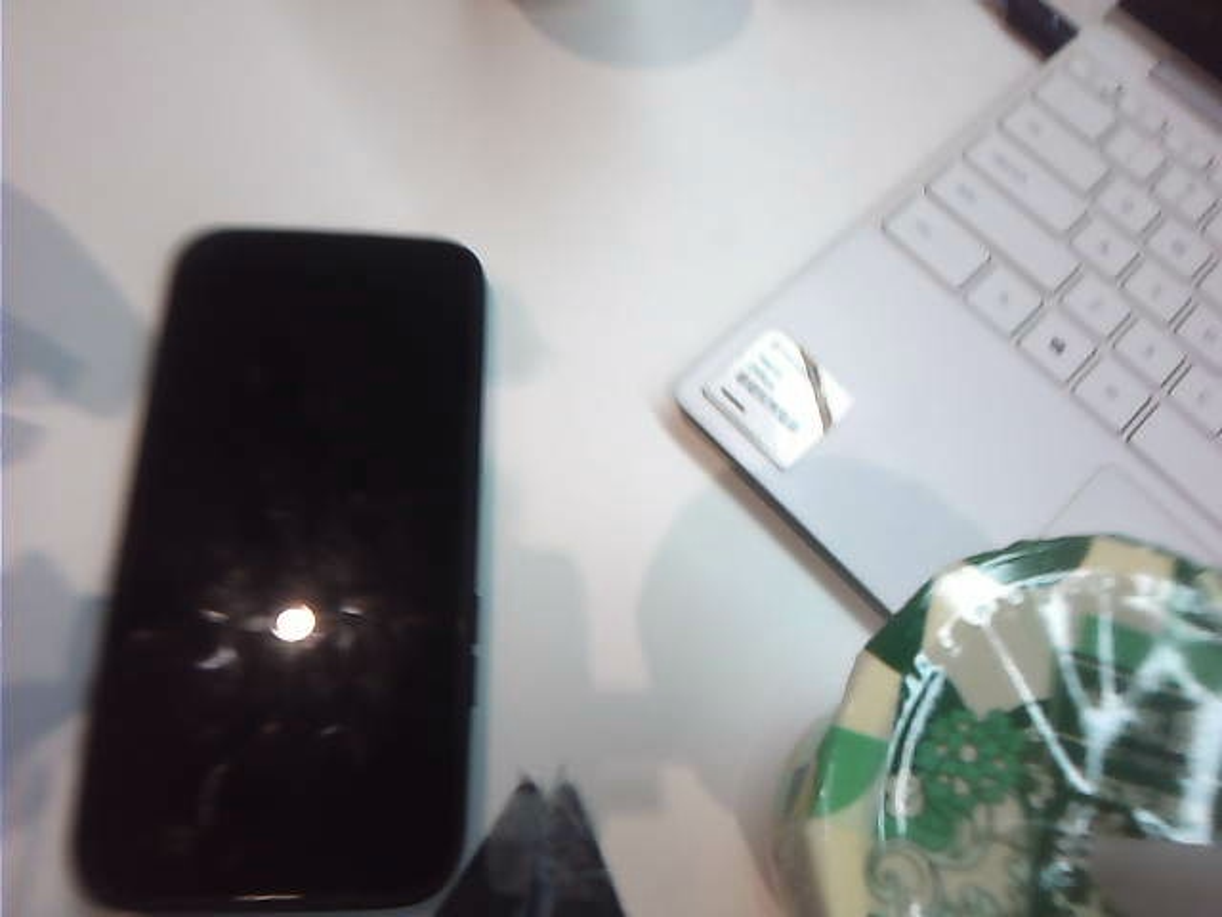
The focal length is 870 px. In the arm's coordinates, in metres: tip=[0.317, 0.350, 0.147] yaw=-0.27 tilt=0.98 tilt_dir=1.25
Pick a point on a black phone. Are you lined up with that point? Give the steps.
Black phone: pixel (277, 740)
Where the gripper would land if lowered vertically: (548, 819)
Offset right in the picture ~ -0.059 m
Offset up in the picture ~ 0.015 m
Picture right, in the arm's axes = (cos(yaw), sin(yaw)) = (cos(-0.27), sin(-0.27)) = (0.964, -0.267)
Picture up, in the arm's axes = (-sin(yaw), cos(yaw)) = (0.267, 0.964)
Move = offset right * picture right + offset up * picture up = -0.059 * (0.964, -0.267) + 0.015 * (0.267, 0.964) = (-0.053, 0.030) m
Goal = tip + move = (0.317, 0.350) + (-0.053, 0.030) = (0.264, 0.380) m
Distance to move = sqrt((-0.053)**2 + 0.030**2) = 0.061 m
Lined up (within 0.02 m)? 0.061 >= 0.02, so no
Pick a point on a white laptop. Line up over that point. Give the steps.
White laptop: pixel (986, 373)
Where the gripper would land if lowered vertically: (548, 819)
Offset right in the picture ~ 0.113 m
Offset up in the picture ~ 0.114 m
Picture right, in the arm's axes = (cos(yaw), sin(yaw)) = (cos(-0.27), sin(-0.27)) = (0.964, -0.267)
Picture up, in the arm's axes = (-sin(yaw), cos(yaw)) = (0.267, 0.964)
Move = offset right * picture right + offset up * picture up = 0.113 * (0.964, -0.267) + 0.114 * (0.267, 0.964) = (0.139, 0.080) m
Goal = tip + move = (0.317, 0.350) + (0.139, 0.080) = (0.456, 0.430) m
Distance to move = sqrt(0.139**2 + 0.080**2) = 0.160 m
Lined up before moving (within 0.02 m)? 0.160 >= 0.02, so no
